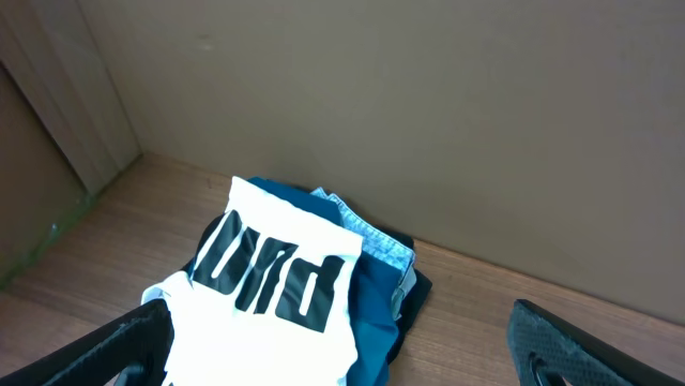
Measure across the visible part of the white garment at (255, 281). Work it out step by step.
True span: about 18.8 cm
Opposite edges: (164, 281), (349, 281)
Span in pixels = 349 - 164 = 185 px
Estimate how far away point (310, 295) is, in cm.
33.5
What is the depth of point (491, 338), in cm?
46.3
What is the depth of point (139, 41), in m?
0.433
